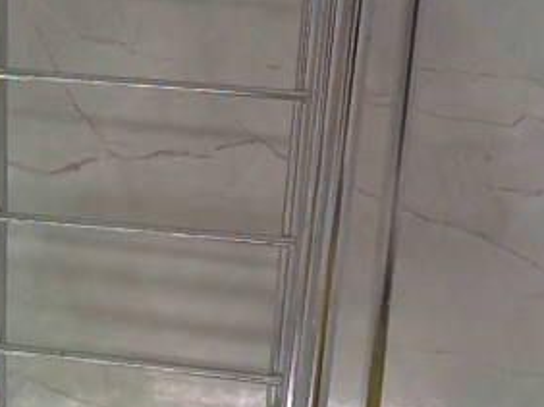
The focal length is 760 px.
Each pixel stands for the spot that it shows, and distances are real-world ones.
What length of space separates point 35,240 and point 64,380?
0.04 meters

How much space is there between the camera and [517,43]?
16.6 cm

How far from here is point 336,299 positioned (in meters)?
0.18

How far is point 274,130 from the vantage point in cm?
17.8

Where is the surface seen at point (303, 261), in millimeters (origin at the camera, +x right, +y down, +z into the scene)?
(8, 14, 183)

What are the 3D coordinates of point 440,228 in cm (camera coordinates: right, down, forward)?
(4.0, 0.6, 17.8)

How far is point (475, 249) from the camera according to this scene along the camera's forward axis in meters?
0.18

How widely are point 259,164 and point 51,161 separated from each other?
0.167 feet

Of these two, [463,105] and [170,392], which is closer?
[463,105]

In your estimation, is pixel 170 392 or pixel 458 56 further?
pixel 170 392

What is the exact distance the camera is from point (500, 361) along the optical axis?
0.18 m

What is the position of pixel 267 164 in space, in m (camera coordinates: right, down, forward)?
(-0.001, -0.009, 0.181)

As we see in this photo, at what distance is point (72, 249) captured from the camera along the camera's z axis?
7.59 inches

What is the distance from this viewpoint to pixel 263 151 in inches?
7.09

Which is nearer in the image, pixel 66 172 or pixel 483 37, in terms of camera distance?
pixel 483 37

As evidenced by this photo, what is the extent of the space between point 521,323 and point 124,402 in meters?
0.10

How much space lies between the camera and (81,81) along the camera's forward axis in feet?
0.60

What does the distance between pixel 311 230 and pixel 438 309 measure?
37 millimetres

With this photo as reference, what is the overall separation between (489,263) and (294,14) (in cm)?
7.4

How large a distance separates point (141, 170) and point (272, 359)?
5.7cm

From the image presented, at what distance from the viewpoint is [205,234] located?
0.607 feet
